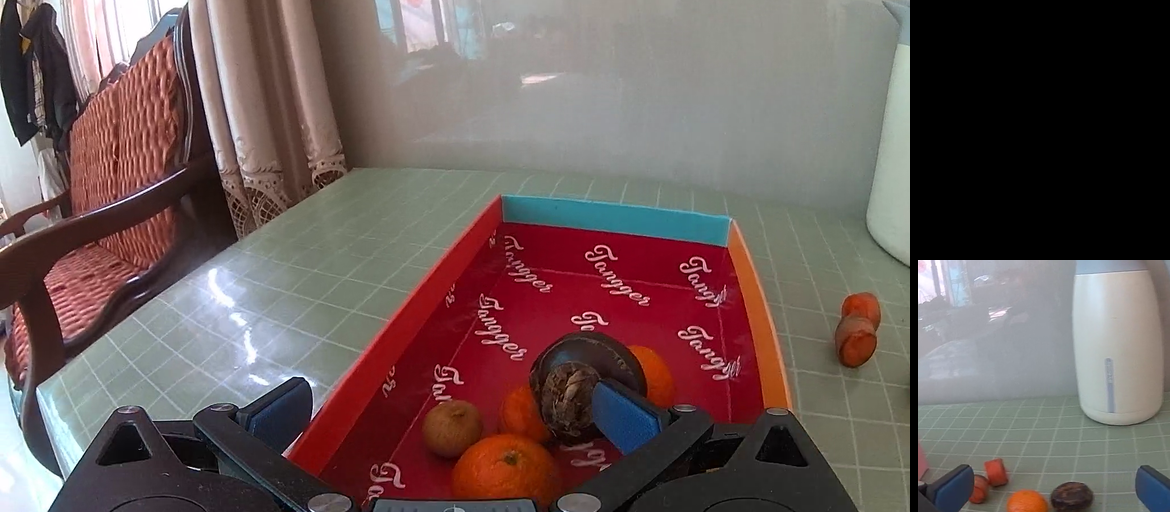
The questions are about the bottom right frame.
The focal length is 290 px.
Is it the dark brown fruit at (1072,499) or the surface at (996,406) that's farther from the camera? the surface at (996,406)
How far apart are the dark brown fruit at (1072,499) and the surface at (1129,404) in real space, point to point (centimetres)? around 17.7 cm
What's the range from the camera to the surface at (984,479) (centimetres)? around 30.2 cm
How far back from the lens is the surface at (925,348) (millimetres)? around 576 mm
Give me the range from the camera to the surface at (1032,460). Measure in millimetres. around 361 mm
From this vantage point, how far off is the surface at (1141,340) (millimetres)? around 356 mm
